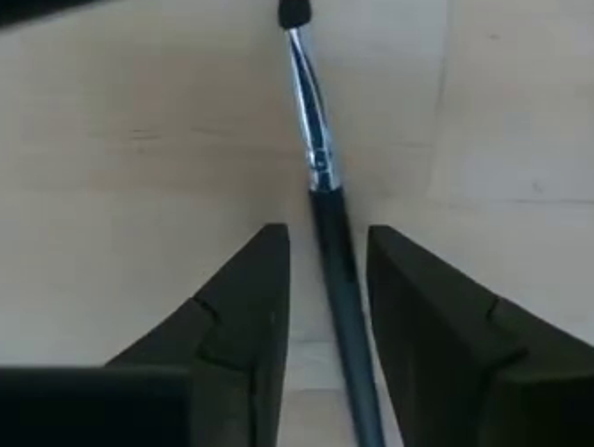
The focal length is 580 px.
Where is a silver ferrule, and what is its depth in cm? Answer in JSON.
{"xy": [305, 82], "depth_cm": 10.6}
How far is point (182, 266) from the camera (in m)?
0.11
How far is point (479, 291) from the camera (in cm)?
7.7
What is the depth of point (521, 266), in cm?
12.1
